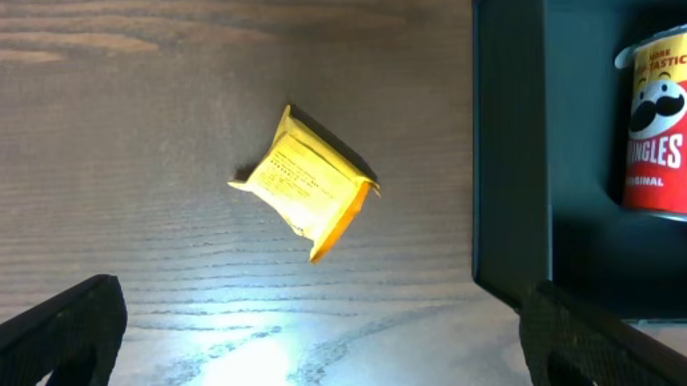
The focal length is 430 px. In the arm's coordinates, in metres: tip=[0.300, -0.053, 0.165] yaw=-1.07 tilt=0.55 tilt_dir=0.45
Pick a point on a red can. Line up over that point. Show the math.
Red can: at (685, 125)
Where the gripper would land: (309, 231)
Error right in the picture ≈ 0.192 m
Error up in the picture ≈ 0.058 m
Picture right, in the arm's axes = (cos(yaw), sin(yaw)) = (cos(-1.07), sin(-1.07)) = (0.480, -0.877)
Picture up, in the arm's axes = (-sin(yaw), cos(yaw)) = (0.877, 0.480)
Move = error right · picture right + error up · picture up = 0.192 · (0.480, -0.877) + 0.058 · (0.877, 0.480) = (0.143, -0.141) m
New position = tip + move = (0.300, -0.053) + (0.143, -0.141) = (0.443, -0.194) m
Length of the move = √(0.143² + (-0.141)²) = 0.201 m
Lined up to begin with (within 0.02 m)? 0.201 ≥ 0.02, so no
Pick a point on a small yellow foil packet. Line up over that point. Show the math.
Small yellow foil packet: at (306, 180)
Where the gripper would land: (309, 231)
Error right in the picture ≈ -0.001 m
Error up in the picture ≈ 0.029 m
Picture right, in the arm's axes = (cos(yaw), sin(yaw)) = (cos(-1.07), sin(-1.07)) = (0.480, -0.877)
Picture up, in the arm's axes = (-sin(yaw), cos(yaw)) = (0.877, 0.480)
Move = error right · picture right + error up · picture up = -0.001 · (0.480, -0.877) + 0.029 · (0.877, 0.480) = (0.025, 0.015) m
New position = tip + move = (0.300, -0.053) + (0.025, 0.015) = (0.325, -0.038) m
Length of the move = √(0.025² + 0.015²) = 0.029 m
Lined up to begin with (within 0.02 m)? 0.029 ≥ 0.02, so no
